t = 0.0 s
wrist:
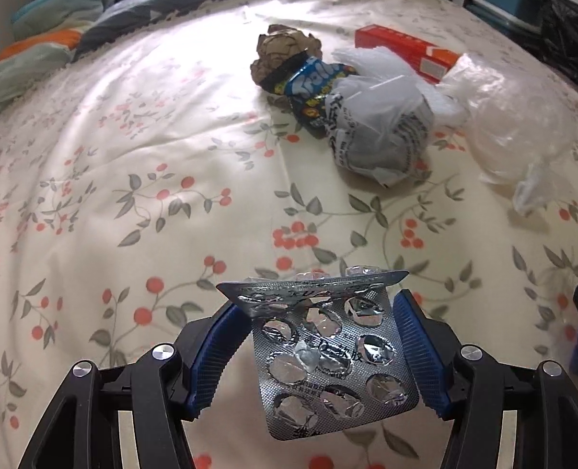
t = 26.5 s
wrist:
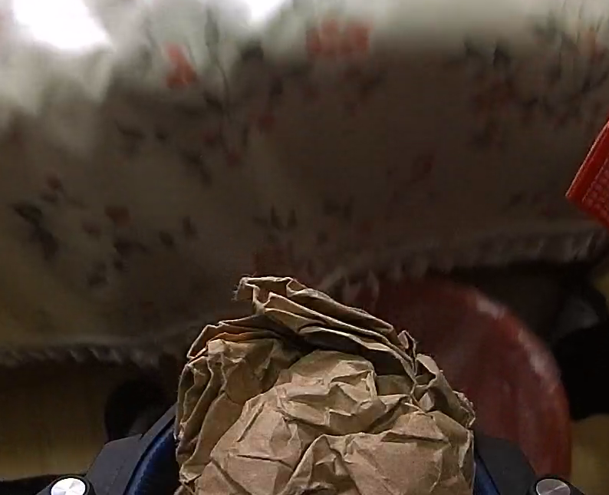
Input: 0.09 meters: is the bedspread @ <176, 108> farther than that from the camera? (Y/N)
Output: Y.
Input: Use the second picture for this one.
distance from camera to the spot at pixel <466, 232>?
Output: The camera is 0.344 meters from the spot at pixel <466, 232>.
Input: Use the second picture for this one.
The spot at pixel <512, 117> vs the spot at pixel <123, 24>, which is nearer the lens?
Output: Should be the spot at pixel <123, 24>.
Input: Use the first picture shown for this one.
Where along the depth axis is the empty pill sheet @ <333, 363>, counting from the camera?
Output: Estimated at 0.098 meters.
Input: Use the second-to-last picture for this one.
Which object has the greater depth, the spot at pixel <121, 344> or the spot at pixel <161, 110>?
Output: The farther one is the spot at pixel <161, 110>.
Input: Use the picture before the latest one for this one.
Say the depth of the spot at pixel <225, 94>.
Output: I'd estimate 0.284 meters.
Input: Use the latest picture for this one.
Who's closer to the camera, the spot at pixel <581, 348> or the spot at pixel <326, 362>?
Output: The spot at pixel <326, 362>, I think.
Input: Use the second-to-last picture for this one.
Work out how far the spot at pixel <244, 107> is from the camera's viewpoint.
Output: I'd estimate 0.263 meters.
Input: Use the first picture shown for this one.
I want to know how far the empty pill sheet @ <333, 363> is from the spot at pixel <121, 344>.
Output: Looks like 0.126 meters.
